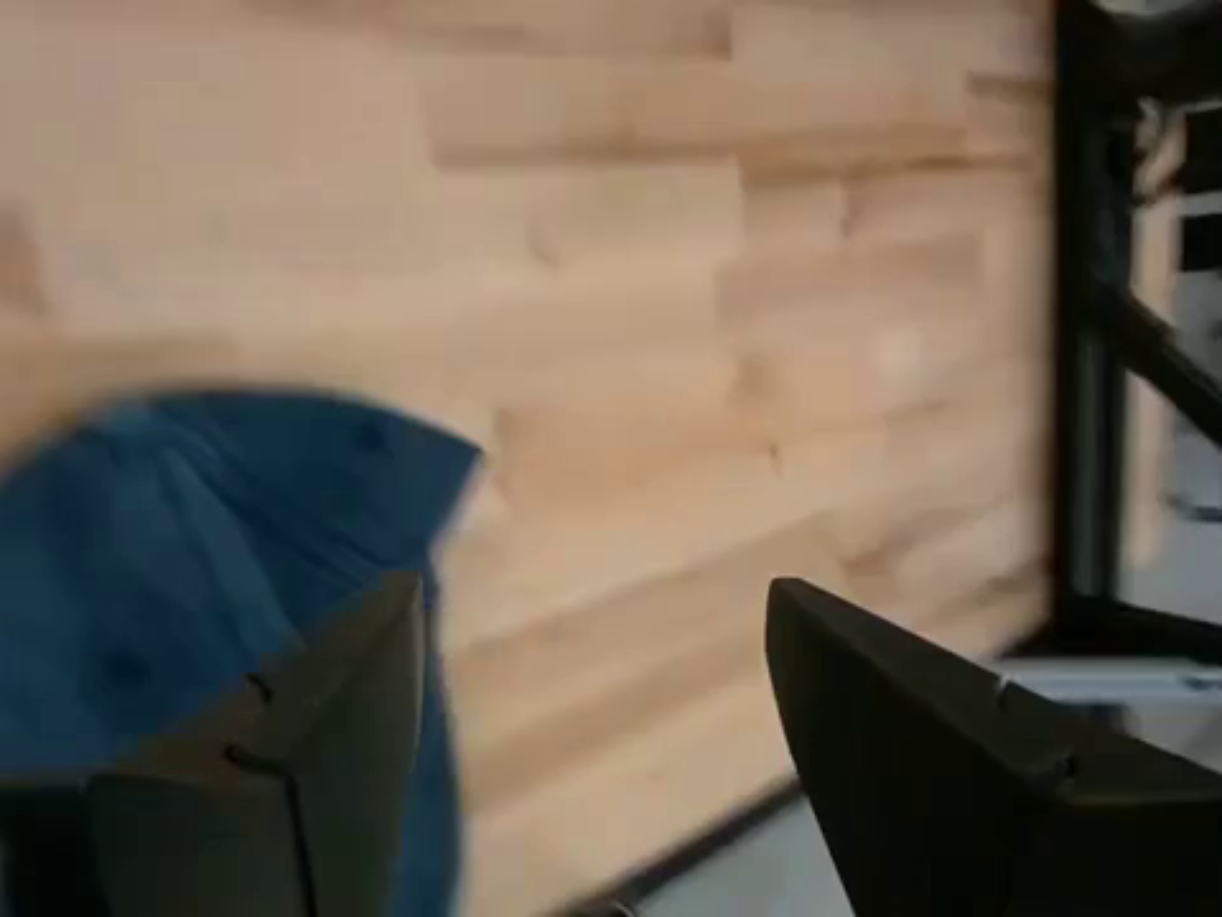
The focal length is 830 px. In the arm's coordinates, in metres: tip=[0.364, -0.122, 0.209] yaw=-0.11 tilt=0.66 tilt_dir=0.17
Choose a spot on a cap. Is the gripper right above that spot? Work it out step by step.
Cap: at (146, 599)
Going straight down, the gripper lands at: (197, 438)
Error right in the picture: about -0.023 m
Error up in the picture: about -0.045 m
Picture right, in the arm's axes = (cos(yaw), sin(yaw)) = (cos(-0.11), sin(-0.11)) = (0.994, -0.110)
Picture up, in the arm's axes = (-sin(yaw), cos(yaw)) = (0.110, 0.994)
Move = error right * picture right + error up * picture up = -0.023 * (0.994, -0.110) + (-0.045) * (0.110, 0.994) = (-0.028, -0.042) m
Goal = tip + move = (0.364, -0.122) + (-0.028, -0.042) = (0.336, -0.164) m
Distance to move = sqrt((-0.028)^2 + (-0.042)^2) = 0.050 m
Lined up (within 0.02 m)? 0.050 >= 0.02, so no
